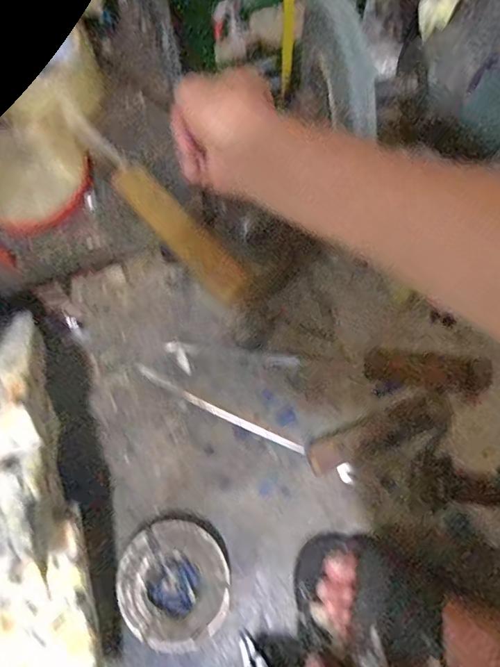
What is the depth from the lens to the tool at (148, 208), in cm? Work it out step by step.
Edges: (63, 116), (247, 298)
Actual size across the line of sight ≈ 21.7 cm
Apparent size = √((247 - 63)² + (298 - 116)²) = 259 px
Focal length ≈ 480 px
Depth = focal length · actual size / apparent size = 480 · 21.7 / 259 = 40.2 cm
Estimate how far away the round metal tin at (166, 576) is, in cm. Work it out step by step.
Edges: (170, 516), (169, 654)
Actual size across the line of sight ≈ 13.9 cm
Apparent size = √((170 - 169)² + (654 - 516)²) = 138 px
Depth = focal length · actual size / apparent size = 480 · 13.9 / 138 = 48.3 cm
